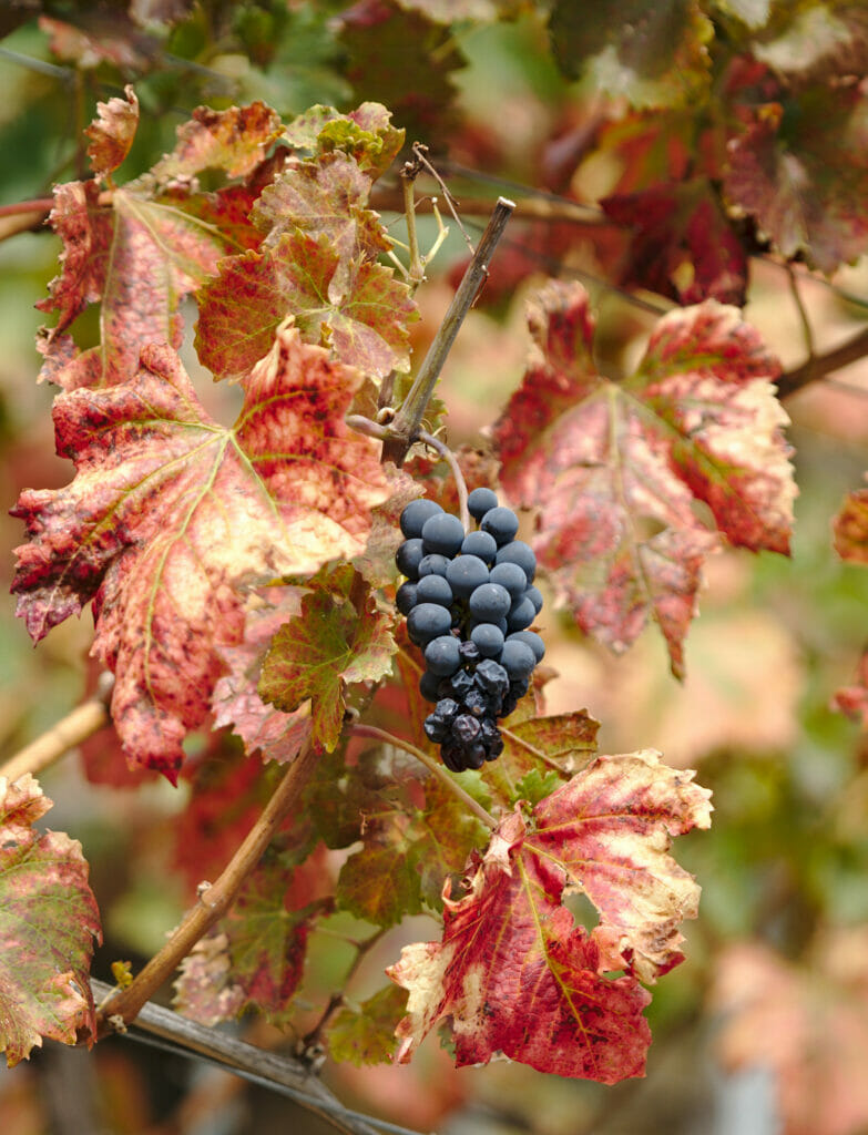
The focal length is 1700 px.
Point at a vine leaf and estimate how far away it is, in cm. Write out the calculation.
Pixel: (191, 524)
Opposite edges: (95, 654), (324, 350)
Size in pixels = sqrt((324 - 95)**2 + (654 - 350)**2) = 381 px
Physical size ~ 12.6 cm
Distance from the camera = focal length * physical size / size in pixels = 1700 * 12.6 / 381 = 56.2 cm
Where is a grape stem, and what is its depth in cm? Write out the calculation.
Pixel: (445, 340)
Opposite edges: (390, 459), (507, 200)
Size in pixels = sqrt((507 - 390)**2 + (459 - 200)**2) = 284 px
Physical size ~ 9.6 cm
Distance from the camera = focal length * physical size / size in pixels = 1700 * 9.6 / 284 = 57.5 cm
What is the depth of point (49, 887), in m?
0.623
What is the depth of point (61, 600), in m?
0.587
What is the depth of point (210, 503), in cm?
56.9
